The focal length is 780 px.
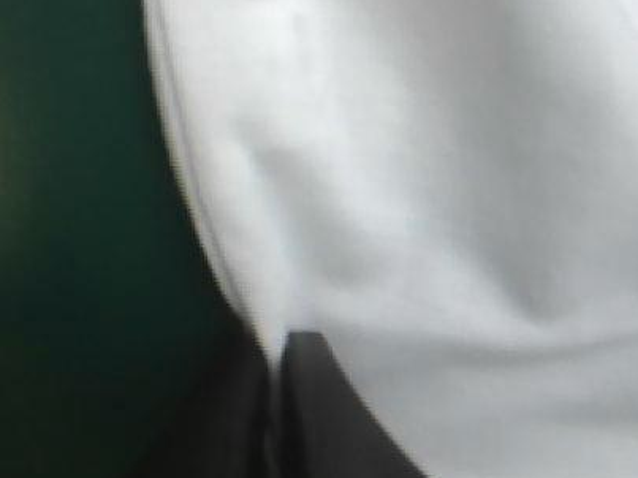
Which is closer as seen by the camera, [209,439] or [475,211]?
[209,439]

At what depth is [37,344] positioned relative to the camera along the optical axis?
0.382 feet

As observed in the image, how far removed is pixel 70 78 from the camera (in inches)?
4.17

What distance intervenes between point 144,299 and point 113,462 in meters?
0.027

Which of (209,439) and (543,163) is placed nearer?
(209,439)

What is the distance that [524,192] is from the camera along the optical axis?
121 mm

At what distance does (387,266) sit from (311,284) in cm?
1.2

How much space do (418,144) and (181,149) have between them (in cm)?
3.5

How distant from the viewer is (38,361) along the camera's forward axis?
4.61 inches

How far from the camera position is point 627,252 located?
0.124 m

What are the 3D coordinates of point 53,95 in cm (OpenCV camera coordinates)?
(-3.7, -2.0, 10.6)

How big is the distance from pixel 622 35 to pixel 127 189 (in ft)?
0.247

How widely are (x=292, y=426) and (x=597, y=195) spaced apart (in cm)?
5.9

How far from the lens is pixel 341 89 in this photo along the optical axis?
4.48 inches

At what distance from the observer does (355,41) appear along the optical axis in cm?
11.3

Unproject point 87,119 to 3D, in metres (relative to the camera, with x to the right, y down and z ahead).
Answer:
(-0.033, -0.017, 0.108)

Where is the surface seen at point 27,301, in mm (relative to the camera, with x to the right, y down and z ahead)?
(-43, 9, 114)

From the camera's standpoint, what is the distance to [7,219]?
110 mm

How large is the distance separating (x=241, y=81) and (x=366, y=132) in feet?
0.067

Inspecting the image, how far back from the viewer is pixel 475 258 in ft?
0.400

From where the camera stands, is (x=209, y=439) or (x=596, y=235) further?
(x=596, y=235)
